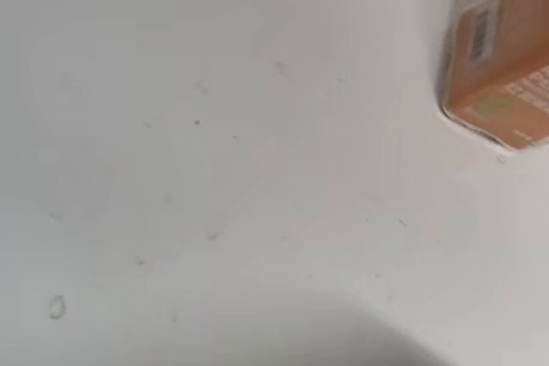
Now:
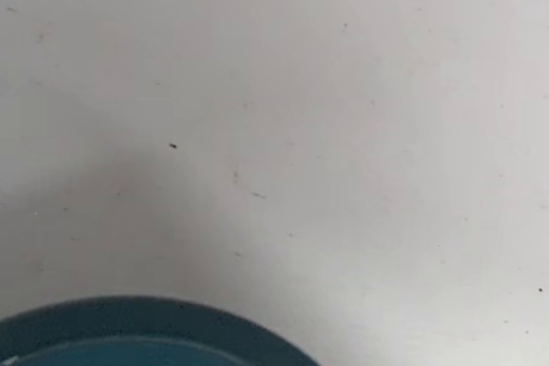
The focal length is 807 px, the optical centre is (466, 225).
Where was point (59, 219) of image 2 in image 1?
out of view
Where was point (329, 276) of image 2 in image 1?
out of view
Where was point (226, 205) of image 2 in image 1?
out of view
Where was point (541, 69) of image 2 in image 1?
out of view
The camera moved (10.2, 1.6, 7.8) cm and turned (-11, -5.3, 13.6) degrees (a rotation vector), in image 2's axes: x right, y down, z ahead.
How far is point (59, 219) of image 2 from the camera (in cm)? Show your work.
In image 1: out of view, so can't triangulate
Depth ≈ 18.9 cm
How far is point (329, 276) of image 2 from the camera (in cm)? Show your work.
In image 1: out of view, so can't triangulate
Depth ≈ 21.9 cm
